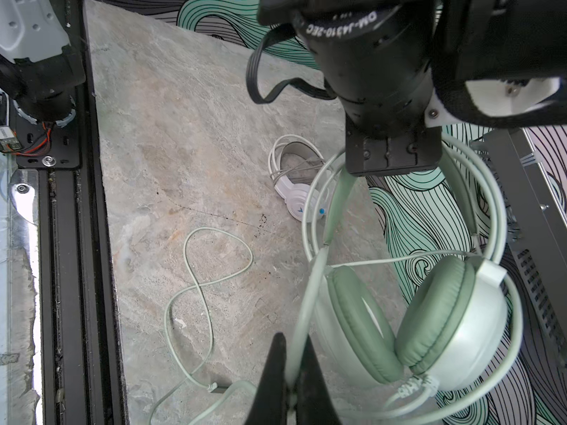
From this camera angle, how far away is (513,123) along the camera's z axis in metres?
0.11

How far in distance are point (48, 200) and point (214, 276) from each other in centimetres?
27.6

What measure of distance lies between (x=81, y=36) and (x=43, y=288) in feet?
1.42

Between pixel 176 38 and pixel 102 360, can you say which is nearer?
pixel 102 360

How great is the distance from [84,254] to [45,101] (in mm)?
213

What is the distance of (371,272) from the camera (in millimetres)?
693

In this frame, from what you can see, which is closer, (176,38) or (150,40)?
(150,40)

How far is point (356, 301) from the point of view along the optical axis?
0.20m

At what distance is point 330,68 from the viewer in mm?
116

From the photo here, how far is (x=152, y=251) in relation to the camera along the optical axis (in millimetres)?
425

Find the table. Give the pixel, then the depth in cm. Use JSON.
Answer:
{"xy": [180, 128], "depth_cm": 51.5}

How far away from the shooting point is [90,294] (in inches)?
14.45

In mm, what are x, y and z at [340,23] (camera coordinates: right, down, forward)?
(24, -73, 97)

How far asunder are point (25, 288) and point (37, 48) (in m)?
0.28

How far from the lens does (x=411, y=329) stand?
0.648ft

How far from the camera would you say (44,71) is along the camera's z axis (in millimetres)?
290

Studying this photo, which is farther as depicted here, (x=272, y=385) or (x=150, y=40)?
(x=150, y=40)

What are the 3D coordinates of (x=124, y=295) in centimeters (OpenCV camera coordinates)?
(-25.1, 12.4, 38.9)
